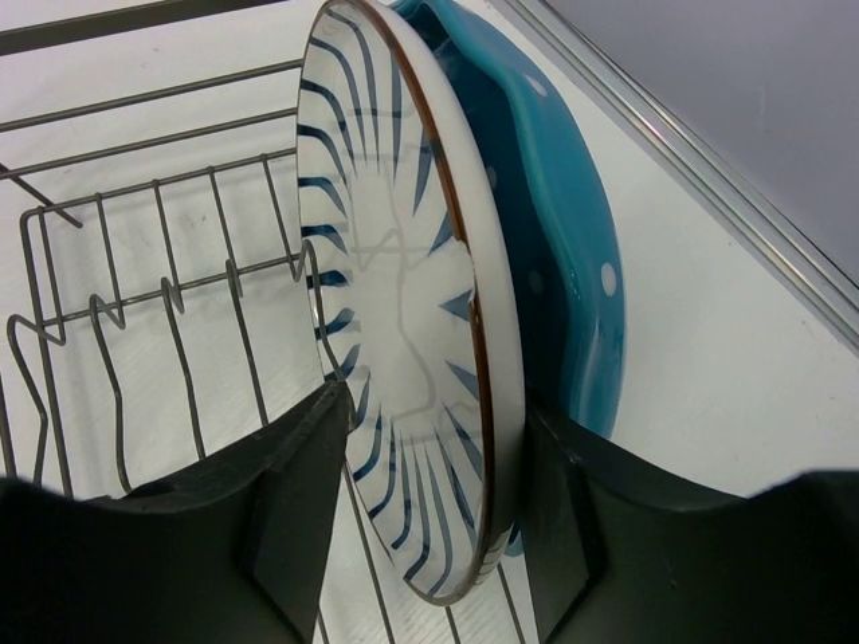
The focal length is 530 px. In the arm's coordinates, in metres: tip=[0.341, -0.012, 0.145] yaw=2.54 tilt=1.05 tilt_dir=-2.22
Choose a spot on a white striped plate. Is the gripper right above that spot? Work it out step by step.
White striped plate: at (403, 336)
Where the gripper would land: (421, 397)
Gap right in the image ≈ -0.005 m
Gap up in the image ≈ 0.021 m
Image right, in the arm's axes = (cos(yaw), sin(yaw)) = (cos(2.54), sin(2.54)) = (-0.824, 0.566)
Image up, in the arm's axes = (-sin(yaw), cos(yaw)) = (-0.566, -0.824)
Move = gap right * image right + gap up * image up = -0.005 * (-0.824, 0.566) + 0.021 * (-0.566, -0.824) = (-0.008, -0.020) m
Goal = tip + move = (0.341, -0.012) + (-0.008, -0.020) = (0.333, -0.032) m
Distance to move = sqrt((-0.008)^2 + (-0.020)^2) = 0.022 m
Lined up (within 0.02 m)? 0.022 >= 0.02, so no
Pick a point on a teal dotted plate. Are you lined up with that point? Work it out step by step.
Teal dotted plate: at (564, 255)
Where the gripper would land: (421, 397)
Gap right in the image ≈ 0.027 m
Gap up in the image ≈ 0.027 m
Image right, in the arm's axes = (cos(yaw), sin(yaw)) = (cos(2.54), sin(2.54)) = (-0.824, 0.566)
Image up, in the arm's axes = (-sin(yaw), cos(yaw)) = (-0.566, -0.824)
Move = gap right * image right + gap up * image up = 0.027 * (-0.824, 0.566) + 0.027 * (-0.566, -0.824) = (-0.038, -0.007) m
Goal = tip + move = (0.341, -0.012) + (-0.038, -0.007) = (0.303, -0.019) m
Distance to move = sqrt((-0.038)^2 + (-0.007)^2) = 0.039 m
Lined up (within 0.02 m)? 0.039 >= 0.02, so no
